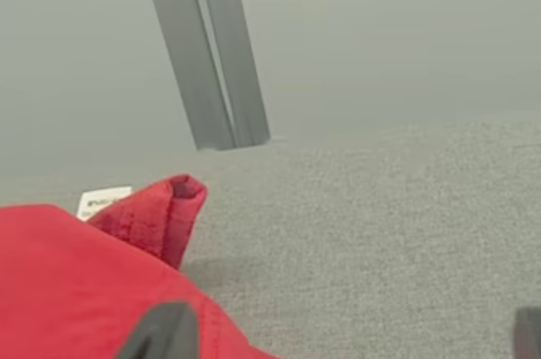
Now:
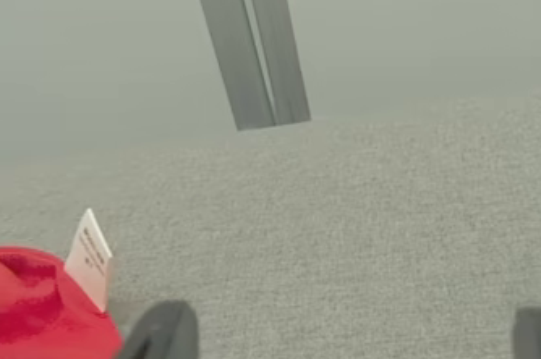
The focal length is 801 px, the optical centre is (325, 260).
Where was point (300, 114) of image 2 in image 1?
[259, 132]
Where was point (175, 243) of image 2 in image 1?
hidden
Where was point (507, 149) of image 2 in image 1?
[451, 179]
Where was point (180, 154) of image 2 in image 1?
[128, 178]
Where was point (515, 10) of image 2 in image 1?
[472, 33]
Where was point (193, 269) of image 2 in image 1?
hidden
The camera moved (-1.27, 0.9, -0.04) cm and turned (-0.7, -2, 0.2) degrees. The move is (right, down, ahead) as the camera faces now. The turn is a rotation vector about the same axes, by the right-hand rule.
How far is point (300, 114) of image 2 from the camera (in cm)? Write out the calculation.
Match in image 1: (259, 132)
Lens distortion: small
With the camera's turn undone = (259, 132) rotated by (0.7, 2, -0.2) degrees = (287, 122)
Parallax in x = 287 − 300 = -13 px
Pixels from centre = 287 − 325 = -38 px
Depth = (focal length × move right − pixels from centre × move ahead) / parallax = (801 × (-1.27) − (-38) × (-0.04)) / (-13) = (-1017.27 − 1.52) / (-13) = -1018.79 / (-13) = 78.4 cm
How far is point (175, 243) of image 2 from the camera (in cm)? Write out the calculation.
Match in image 1: hidden, so can't triangulate
Depth by eye ≈ 35.0 cm
